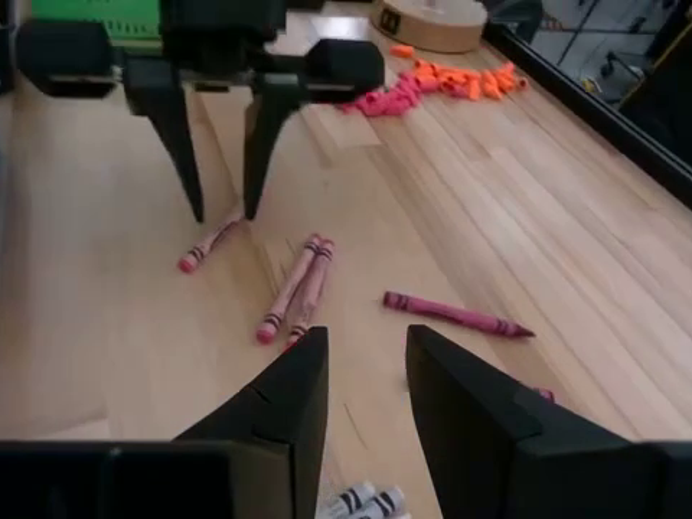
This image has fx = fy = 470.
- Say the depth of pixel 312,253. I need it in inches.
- It's roughly 11.4in from the lens.
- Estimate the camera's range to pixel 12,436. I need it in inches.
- The depth is 7.4in.
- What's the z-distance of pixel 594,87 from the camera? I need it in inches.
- Roughly 106.3in.
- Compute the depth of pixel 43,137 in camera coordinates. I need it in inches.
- It's about 12.5in away.
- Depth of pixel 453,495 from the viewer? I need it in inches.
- I'd say 3.1in.
